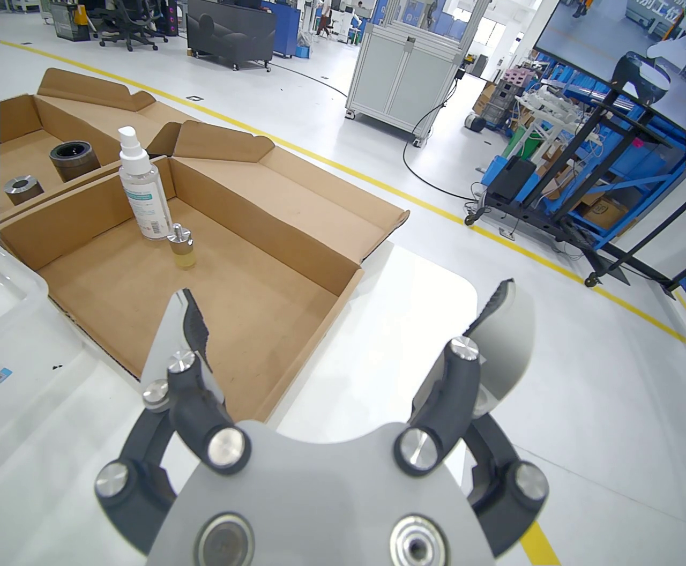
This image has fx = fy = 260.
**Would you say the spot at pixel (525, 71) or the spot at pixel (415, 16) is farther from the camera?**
The spot at pixel (525, 71).

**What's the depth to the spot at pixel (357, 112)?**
2.85 m.

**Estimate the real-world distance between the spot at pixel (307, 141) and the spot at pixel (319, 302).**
2.09 m.

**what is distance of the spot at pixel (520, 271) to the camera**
1.61 m.

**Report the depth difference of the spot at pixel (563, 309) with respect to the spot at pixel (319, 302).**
1.11 m.

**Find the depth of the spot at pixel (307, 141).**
2.10 m.

